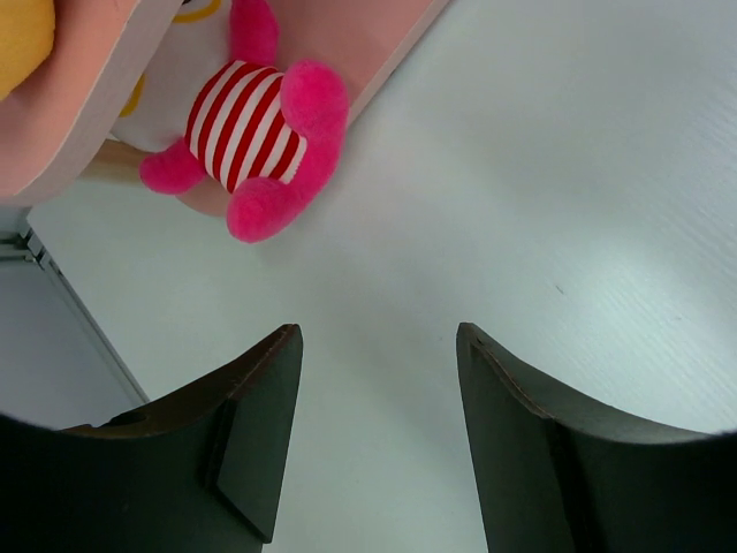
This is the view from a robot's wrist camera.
The yellow toy at 24,29 stays put; to reach it, must the pink-striped stuffed toy at 265,135 move farther from the camera or closer to it? Format: JSON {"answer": "closer"}
is the yellow toy at 24,29 right of your jaws? Format: JSON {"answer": false}
Would moving right or moving left take the gripper toward the pink-striped stuffed toy at 265,135? Format: JSON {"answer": "left"}
